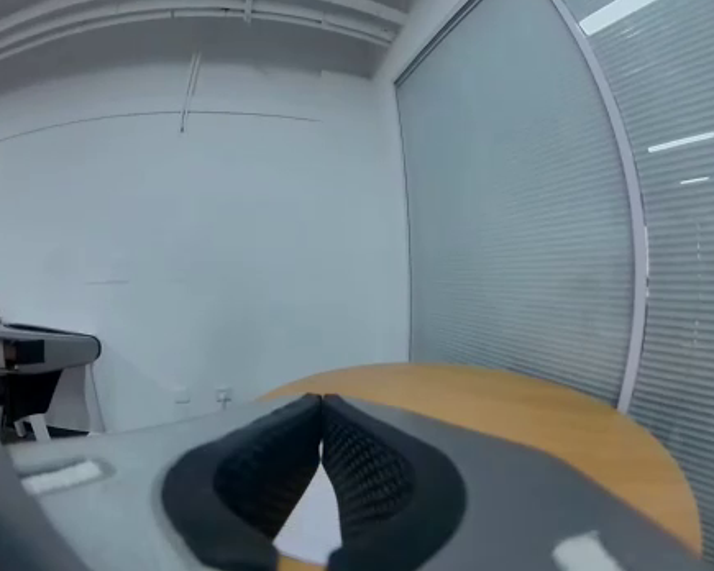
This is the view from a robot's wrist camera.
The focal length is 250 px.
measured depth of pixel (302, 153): 1.50 m
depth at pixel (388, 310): 1.67 m
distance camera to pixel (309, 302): 1.53 m
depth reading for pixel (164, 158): 1.14 m
